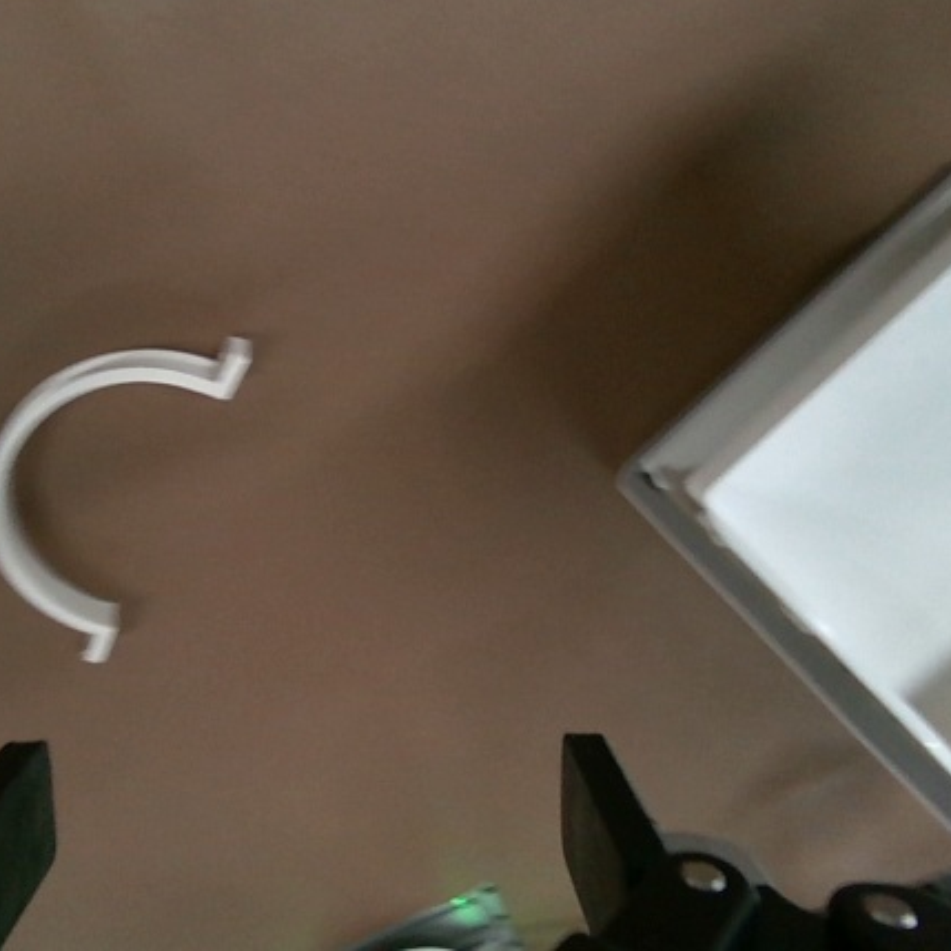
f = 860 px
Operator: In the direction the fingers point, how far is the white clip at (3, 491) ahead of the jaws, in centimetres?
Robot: 27.2 cm.
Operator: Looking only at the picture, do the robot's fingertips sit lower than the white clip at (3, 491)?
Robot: Yes.
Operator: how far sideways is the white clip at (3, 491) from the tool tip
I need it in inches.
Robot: 6.9 in to the left.
